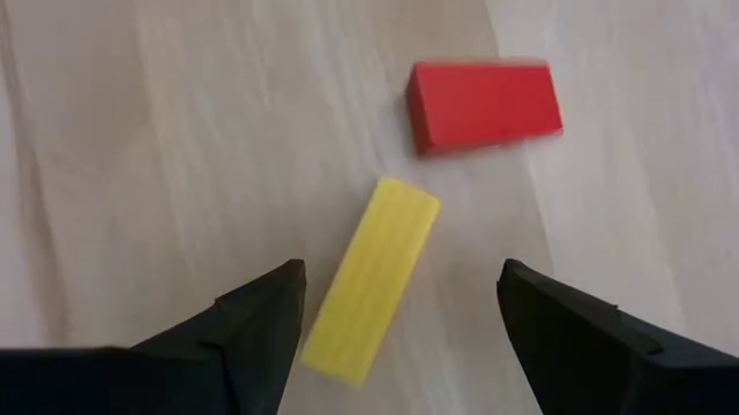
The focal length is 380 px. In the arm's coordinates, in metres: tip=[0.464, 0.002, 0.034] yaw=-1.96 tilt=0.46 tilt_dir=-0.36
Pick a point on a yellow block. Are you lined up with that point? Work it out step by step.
Yellow block: pixel (372, 277)
Spot straight below the gripper: (404, 267)
Offset right in the picture ≈ -0.011 m
Offset up in the picture ≈ -0.003 m
Picture right, in the arm's axes = (cos(yaw), sin(yaw)) = (cos(-1.96), sin(-1.96)) = (-0.379, -0.925)
Picture up, in the arm's axes = (-sin(yaw), cos(yaw)) = (0.925, -0.379)
Move = offset right × picture right + offset up × picture up = -0.011 × (-0.379, -0.925) + (-0.003) × (0.925, -0.379) = (0.001, 0.011) m
Goal = tip + move = (0.464, 0.002) + (0.001, 0.011) = (0.465, 0.013) m
Length of the move = √(0.001² + 0.011²) = 0.011 m
Lined up (within 0.02 m)? 0.011 < 0.02, so yes
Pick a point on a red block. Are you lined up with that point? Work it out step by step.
Red block: pixel (485, 105)
Spot straight below the gripper: (404, 267)
Offset right in the picture ≈ 0.029 m
Offset up in the picture ≈ 0.057 m
Picture right, in the arm's axes = (cos(yaw), sin(yaw)) = (cos(-1.96), sin(-1.96)) = (-0.379, -0.925)
Picture up, in the arm's axes = (-sin(yaw), cos(yaw)) = (0.925, -0.379)
Move = offset right × picture right + offset up × picture up = 0.029 × (-0.379, -0.925) + 0.057 × (0.925, -0.379) = (0.042, -0.048) m
Goal = tip + move = (0.464, 0.002) + (0.042, -0.048) = (0.506, -0.046) m
Length of the move = √(0.042² + (-0.048)²) = 0.064 m
Lined up (within 0.02 m)? 0.064 ≥ 0.02, so no
